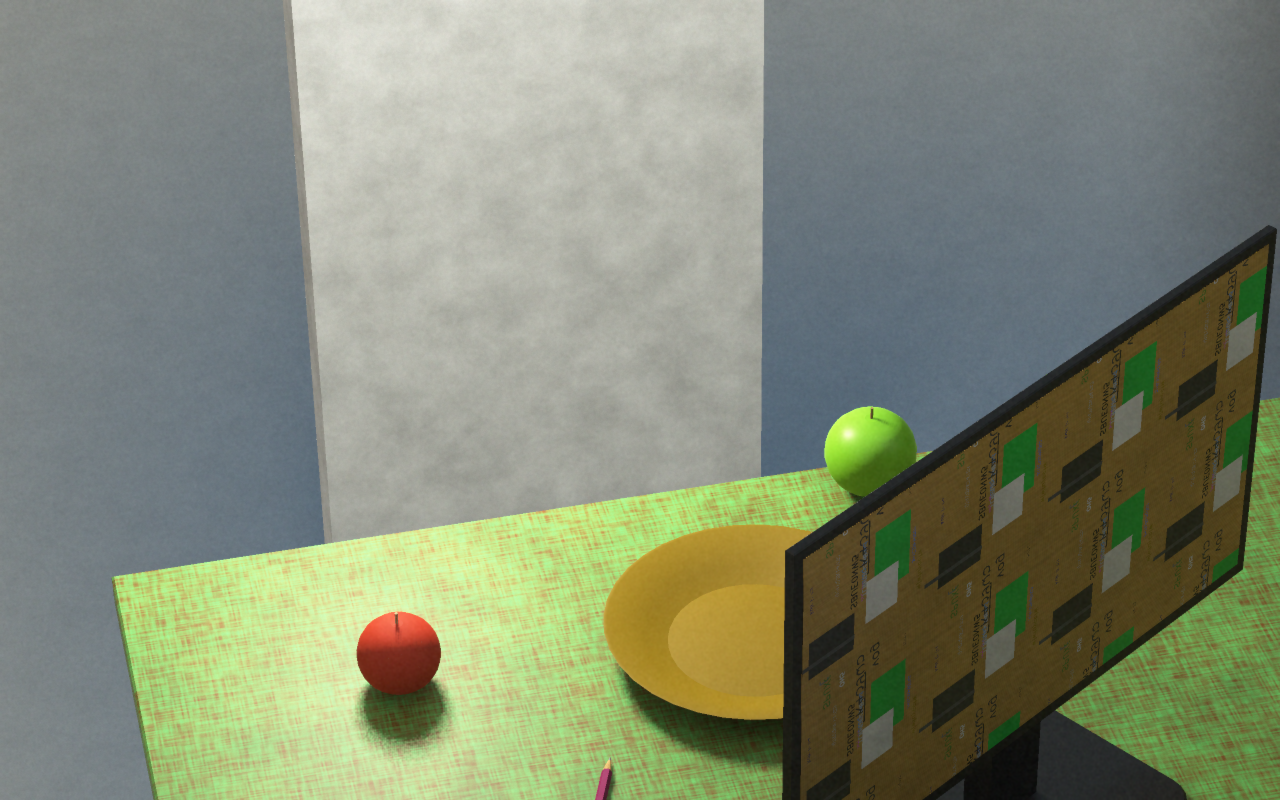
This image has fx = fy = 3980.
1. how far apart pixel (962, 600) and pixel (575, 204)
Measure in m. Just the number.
1.53
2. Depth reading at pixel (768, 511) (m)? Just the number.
3.26
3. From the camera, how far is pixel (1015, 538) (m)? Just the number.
2.77
